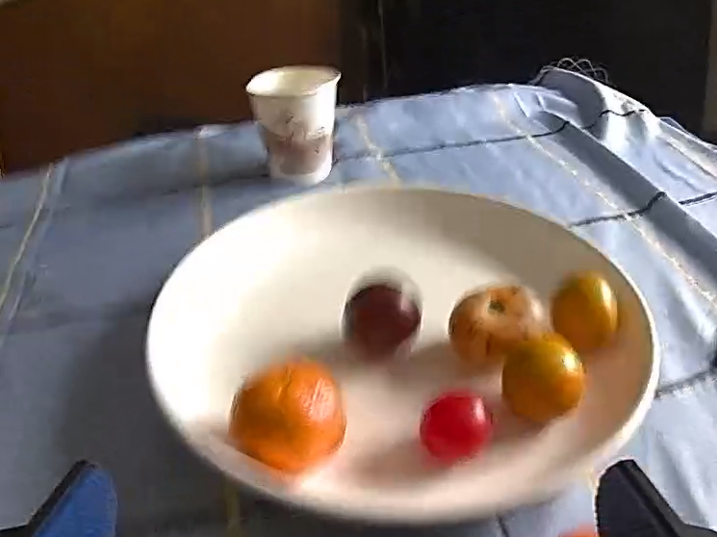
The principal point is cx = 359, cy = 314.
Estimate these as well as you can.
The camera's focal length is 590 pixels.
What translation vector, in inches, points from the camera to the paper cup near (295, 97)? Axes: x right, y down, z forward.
(-1.8, -6.2, 17.0)

